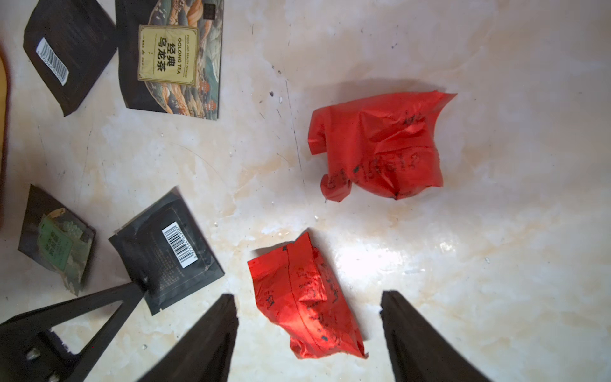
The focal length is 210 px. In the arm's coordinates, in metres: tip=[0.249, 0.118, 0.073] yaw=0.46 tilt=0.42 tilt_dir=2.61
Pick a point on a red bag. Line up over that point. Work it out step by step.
Red bag: pixel (298, 292)
Where the gripper would land: (329, 250)
Offset right in the image ≈ -0.017 m
Offset up in the image ≈ -0.019 m
Image right, in the arm's axes = (cos(yaw), sin(yaw)) = (cos(0.46), sin(0.46)) = (0.896, 0.444)
Image up, in the arm's axes = (-sin(yaw), cos(yaw)) = (-0.444, 0.896)
Move = offset right · image right + offset up · image up = -0.017 · (0.896, 0.444) + (-0.019) · (-0.444, 0.896) = (-0.007, -0.025) m
Goal = tip + move = (0.249, 0.118) + (-0.007, -0.025) = (0.242, 0.093) m
Length of the move = √((-0.007)² + (-0.025)²) = 0.026 m
Already lined up (within 0.02 m)? 0.026 ≥ 0.02, so no
